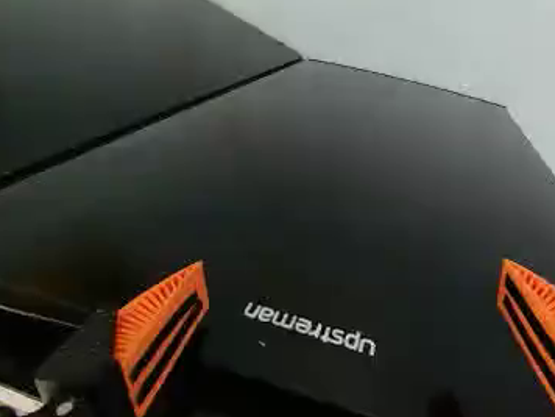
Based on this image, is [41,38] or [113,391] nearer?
[113,391]

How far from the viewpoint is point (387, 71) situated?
0.802m

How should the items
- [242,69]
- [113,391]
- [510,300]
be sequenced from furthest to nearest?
[242,69] > [510,300] > [113,391]

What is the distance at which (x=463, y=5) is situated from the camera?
68.4 centimetres

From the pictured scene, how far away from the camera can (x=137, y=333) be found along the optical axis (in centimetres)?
14.3

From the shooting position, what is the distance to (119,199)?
279mm

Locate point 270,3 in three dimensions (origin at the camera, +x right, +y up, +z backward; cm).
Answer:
(-1.4, 45.8, -83.4)

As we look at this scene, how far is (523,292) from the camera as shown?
0.466 ft

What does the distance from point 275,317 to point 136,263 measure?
8.4 centimetres

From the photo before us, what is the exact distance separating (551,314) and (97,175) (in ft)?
0.970

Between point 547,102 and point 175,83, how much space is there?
0.734 m

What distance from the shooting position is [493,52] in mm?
699

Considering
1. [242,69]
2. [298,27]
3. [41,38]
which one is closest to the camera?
[41,38]

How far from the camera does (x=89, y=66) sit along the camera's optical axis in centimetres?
43.6

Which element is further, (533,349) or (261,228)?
(261,228)

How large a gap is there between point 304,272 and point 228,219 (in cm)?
6.8

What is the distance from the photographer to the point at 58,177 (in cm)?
29.2

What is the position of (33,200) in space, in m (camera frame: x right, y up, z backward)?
(-0.151, 0.006, -0.268)

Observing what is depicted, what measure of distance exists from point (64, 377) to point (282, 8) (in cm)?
86.6

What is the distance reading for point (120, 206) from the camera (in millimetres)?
272

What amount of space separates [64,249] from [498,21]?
81.4 centimetres

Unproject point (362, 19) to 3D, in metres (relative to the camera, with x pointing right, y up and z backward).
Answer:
(0.183, 0.409, -0.774)

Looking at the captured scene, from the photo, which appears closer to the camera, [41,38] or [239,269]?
[239,269]
